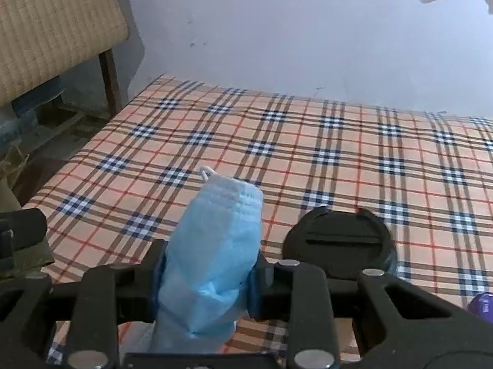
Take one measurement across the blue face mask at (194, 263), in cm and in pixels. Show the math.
True size ≈ 2.4 cm
Opposite edges: (165, 256), (247, 276)
Apparent size = √((247 − 165)² + (276 − 256)²) = 84 px
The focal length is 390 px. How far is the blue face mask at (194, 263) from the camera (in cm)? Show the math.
Depth = focal length × true size ÷ apparent size = 390 × 2.4 ÷ 84 = 11.1 cm
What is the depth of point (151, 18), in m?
1.20
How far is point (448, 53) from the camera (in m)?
0.87
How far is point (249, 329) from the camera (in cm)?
28.0
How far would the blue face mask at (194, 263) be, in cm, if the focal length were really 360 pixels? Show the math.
Depth = focal length × true size ÷ apparent size = 360 × 2.4 ÷ 84 = 10.3 cm
